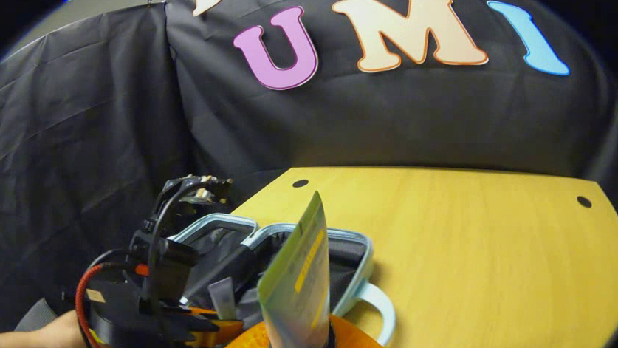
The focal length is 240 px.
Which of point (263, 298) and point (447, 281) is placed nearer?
point (263, 298)

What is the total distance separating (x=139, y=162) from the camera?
0.713m

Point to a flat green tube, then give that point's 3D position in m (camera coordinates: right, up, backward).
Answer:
(295, 290), at (-0.005, -0.046, -0.074)

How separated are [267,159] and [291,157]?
0.114 meters

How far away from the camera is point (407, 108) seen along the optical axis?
625mm

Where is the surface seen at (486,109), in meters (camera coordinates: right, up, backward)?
(0.496, 0.236, -0.509)

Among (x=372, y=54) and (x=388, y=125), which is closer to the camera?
(x=372, y=54)

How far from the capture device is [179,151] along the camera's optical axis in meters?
0.949

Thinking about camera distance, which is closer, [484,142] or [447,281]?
[447,281]

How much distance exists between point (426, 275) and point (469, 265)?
8.6 cm

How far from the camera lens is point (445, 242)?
384mm

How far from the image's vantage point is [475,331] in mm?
194

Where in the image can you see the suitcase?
[356, 260]

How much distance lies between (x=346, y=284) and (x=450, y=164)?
0.543 metres

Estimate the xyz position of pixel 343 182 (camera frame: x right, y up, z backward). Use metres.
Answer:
(0.109, -0.030, -0.737)

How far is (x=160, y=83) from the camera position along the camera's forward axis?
82.6 centimetres

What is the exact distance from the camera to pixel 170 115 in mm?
904

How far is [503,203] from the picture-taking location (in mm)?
427

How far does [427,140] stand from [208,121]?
87.9 cm
